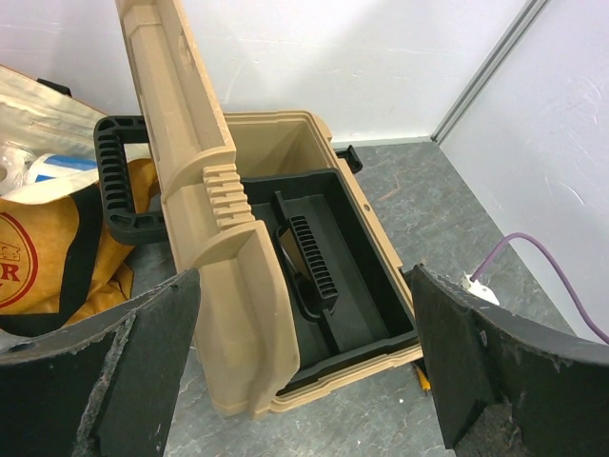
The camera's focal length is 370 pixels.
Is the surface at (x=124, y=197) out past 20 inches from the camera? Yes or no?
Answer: no
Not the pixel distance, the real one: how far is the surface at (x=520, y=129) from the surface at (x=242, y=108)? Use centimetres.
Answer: 64.1 centimetres
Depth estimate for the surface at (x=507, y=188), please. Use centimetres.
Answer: 91.6 centimetres
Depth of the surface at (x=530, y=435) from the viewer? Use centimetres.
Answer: 7.2 centimetres
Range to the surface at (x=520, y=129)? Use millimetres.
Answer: 868 millimetres
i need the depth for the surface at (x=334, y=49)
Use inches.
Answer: 28.0 inches
